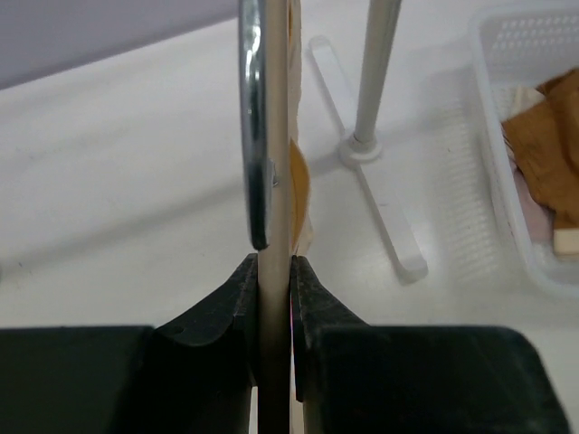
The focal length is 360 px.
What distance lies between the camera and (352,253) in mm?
448

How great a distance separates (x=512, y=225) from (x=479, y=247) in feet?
0.34

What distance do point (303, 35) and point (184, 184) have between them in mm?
297

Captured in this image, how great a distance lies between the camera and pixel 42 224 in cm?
47.8

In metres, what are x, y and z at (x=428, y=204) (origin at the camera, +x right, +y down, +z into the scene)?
(0.178, -0.023, 0.461)

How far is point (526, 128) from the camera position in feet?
1.39

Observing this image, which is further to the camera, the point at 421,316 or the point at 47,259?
the point at 47,259

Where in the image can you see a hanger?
[273,163]

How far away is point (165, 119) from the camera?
51.7cm

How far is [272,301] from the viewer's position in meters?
0.12

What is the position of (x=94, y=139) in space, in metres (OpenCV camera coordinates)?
(-0.289, -0.121, 0.513)

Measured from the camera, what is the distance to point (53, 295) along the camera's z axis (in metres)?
0.45

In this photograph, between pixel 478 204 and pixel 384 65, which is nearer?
pixel 384 65

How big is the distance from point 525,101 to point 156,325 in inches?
22.46

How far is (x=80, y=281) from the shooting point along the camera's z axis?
0.45 m

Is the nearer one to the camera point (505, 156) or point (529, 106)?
point (505, 156)

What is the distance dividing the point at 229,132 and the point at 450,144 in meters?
0.31

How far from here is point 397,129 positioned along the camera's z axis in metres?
0.49
